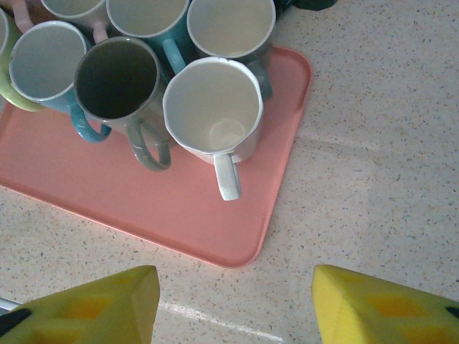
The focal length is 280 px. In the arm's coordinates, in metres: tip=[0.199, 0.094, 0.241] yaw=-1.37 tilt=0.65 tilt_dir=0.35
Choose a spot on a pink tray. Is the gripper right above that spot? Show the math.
Pink tray: at (174, 208)
Spot straight below the gripper: (256, 242)
Gap right in the image ≈ -0.096 m
Gap up in the image ≈ 0.040 m
Image right, in the arm's axes = (cos(yaw), sin(yaw)) = (cos(-1.37), sin(-1.37)) = (0.199, -0.980)
Image up, in the arm's axes = (-sin(yaw), cos(yaw)) = (0.980, 0.199)
Move = gap right × image right + gap up × image up = -0.096 × (0.199, -0.980) + 0.040 × (0.980, 0.199) = (0.020, 0.102) m
New position = tip + move = (0.199, 0.094) + (0.020, 0.102) = (0.219, 0.196) m
Length of the move = √(0.020² + 0.102²) = 0.104 m
Lined up (within 0.02 m)? 0.104 ≥ 0.02, so no
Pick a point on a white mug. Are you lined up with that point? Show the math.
White mug: at (214, 116)
Spot straight below the gripper: (256, 242)
Gap right in the image ≈ -0.043 m
Gap up in the image ≈ 0.139 m
Image right, in the arm's axes = (cos(yaw), sin(yaw)) = (cos(-1.37), sin(-1.37)) = (0.199, -0.980)
Image up, in the arm's axes = (-sin(yaw), cos(yaw)) = (0.980, 0.199)
Move = gap right × image right + gap up × image up = -0.043 × (0.199, -0.980) + 0.139 × (0.980, 0.199) = (0.128, 0.070) m
New position = tip + move = (0.199, 0.094) + (0.128, 0.070) = (0.327, 0.164) m
Length of the move = √(0.128² + 0.070²) = 0.146 m
Lined up (within 0.02 m)? 0.146 ≥ 0.02, so no
